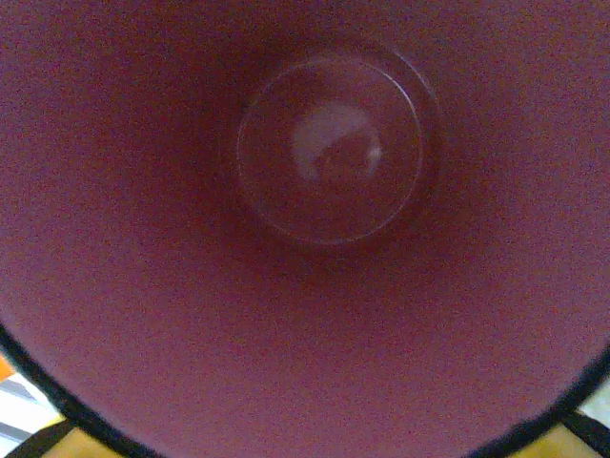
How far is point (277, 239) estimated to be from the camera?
0.15 m

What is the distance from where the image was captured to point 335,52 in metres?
0.14

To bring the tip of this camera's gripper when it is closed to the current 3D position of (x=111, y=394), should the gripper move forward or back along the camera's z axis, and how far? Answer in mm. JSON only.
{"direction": "back", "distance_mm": 36}

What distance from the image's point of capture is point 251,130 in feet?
0.50

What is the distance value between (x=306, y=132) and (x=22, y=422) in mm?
225

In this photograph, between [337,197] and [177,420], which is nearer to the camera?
[177,420]

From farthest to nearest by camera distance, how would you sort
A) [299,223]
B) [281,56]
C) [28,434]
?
[28,434]
[299,223]
[281,56]

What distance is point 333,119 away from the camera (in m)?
0.15

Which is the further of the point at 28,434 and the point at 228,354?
the point at 28,434

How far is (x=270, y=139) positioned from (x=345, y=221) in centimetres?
4.6

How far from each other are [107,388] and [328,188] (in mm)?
113

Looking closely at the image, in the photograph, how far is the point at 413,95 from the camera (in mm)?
142

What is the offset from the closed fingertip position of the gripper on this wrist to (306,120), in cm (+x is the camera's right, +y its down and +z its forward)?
(-0.2, -8.1, 5.8)

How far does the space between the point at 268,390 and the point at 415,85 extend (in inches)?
4.73

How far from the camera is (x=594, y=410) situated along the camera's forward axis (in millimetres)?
167

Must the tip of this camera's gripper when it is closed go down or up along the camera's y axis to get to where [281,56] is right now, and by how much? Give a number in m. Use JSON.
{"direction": "up", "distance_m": 0.101}

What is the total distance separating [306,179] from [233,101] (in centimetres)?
4.2

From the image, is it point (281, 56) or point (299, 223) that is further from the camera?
point (299, 223)

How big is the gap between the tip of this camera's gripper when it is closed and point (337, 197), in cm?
8.0

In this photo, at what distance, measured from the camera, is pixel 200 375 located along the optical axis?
6.6 cm

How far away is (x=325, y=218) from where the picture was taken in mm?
158

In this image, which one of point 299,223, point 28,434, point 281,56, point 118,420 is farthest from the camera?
point 28,434

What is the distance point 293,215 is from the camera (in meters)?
0.16

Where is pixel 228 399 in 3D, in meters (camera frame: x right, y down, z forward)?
(-0.014, 0.029, 0.063)

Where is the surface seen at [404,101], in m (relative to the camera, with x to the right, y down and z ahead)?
(0.038, -0.050, 0.145)

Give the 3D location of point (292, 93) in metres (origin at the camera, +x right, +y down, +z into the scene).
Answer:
(-0.006, -0.055, 0.149)
